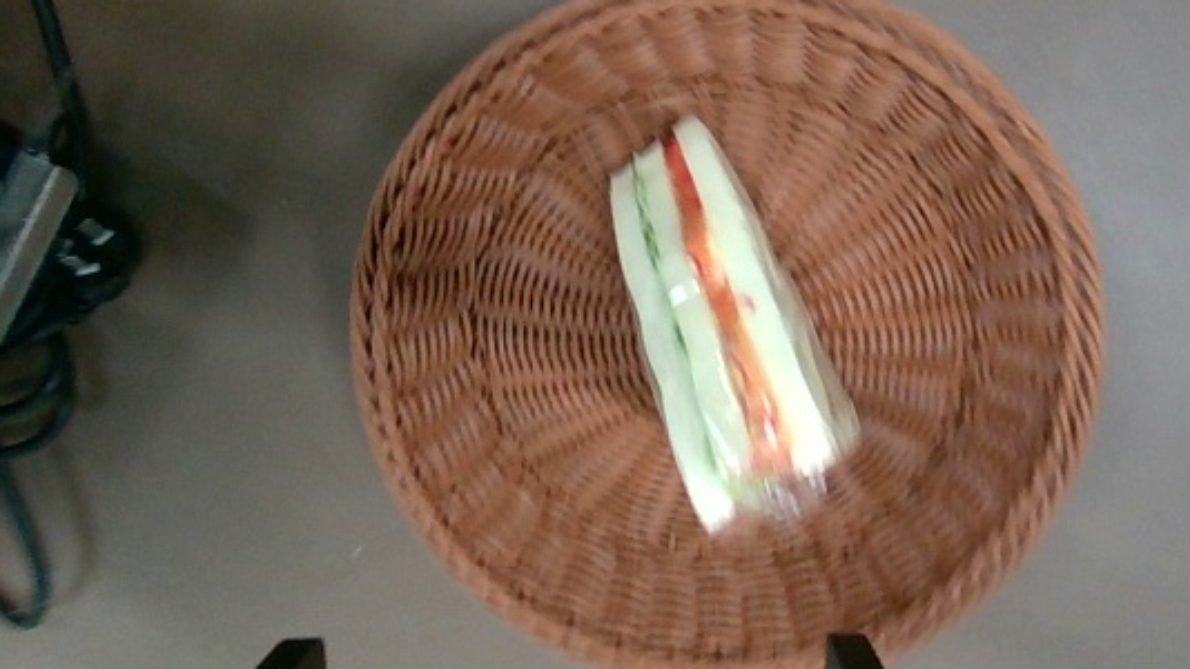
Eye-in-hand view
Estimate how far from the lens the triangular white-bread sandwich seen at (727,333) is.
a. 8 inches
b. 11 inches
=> b. 11 inches
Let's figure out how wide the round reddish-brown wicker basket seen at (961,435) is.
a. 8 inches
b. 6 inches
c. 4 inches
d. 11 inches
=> d. 11 inches
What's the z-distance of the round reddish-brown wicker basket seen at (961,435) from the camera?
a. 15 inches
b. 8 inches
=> a. 15 inches
